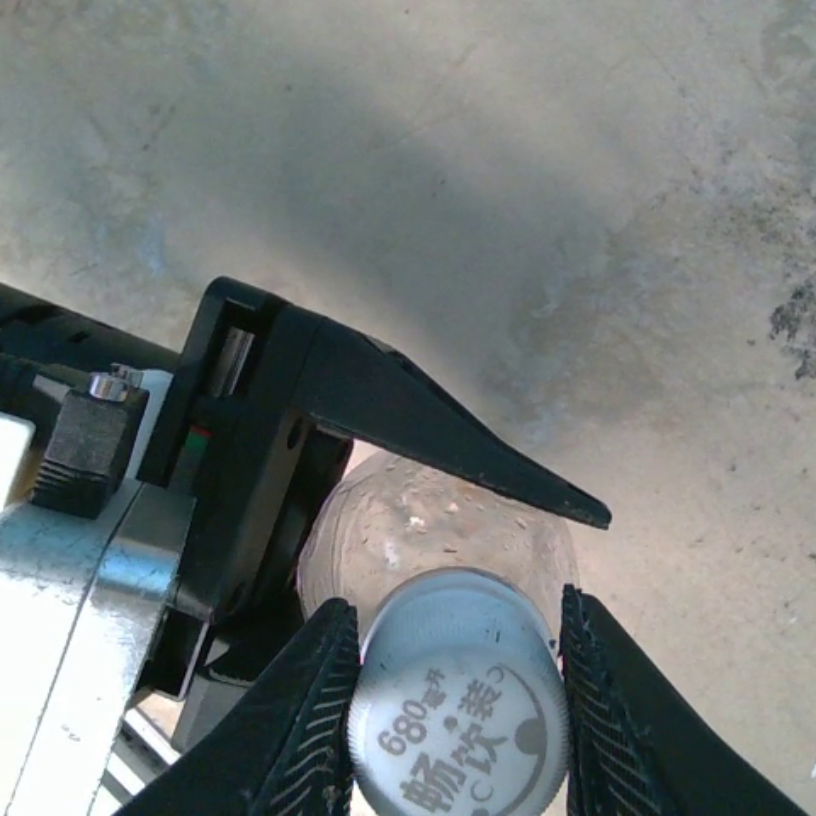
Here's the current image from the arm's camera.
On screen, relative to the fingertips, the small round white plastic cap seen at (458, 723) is lower.
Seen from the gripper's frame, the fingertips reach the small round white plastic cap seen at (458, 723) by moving 0 mm left, 1 mm down and 15 mm back.
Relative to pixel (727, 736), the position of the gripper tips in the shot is higher.
